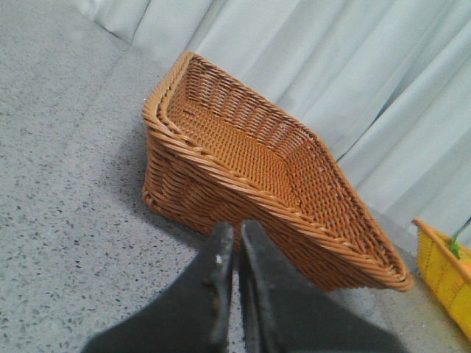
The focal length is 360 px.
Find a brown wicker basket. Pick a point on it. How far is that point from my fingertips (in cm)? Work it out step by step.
Where the fingertips would meet: pixel (234, 264), depth ≈ 11.6 cm
Brown wicker basket: pixel (231, 158), depth ≈ 42.2 cm
Ahead = object depth - fingertip depth = 42.2 - 11.6 = 30.6 cm
Right of the fingertips ≈ -0.5 cm
Down from the fingertips ≈ -3.7 cm
Distance = √(ahead² + right² + down²) = √(30.6² + (-0.5)² + (-3.7)²) = 30.8 cm
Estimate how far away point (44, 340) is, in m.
0.15
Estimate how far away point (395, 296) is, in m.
0.43
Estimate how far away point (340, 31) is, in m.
0.63
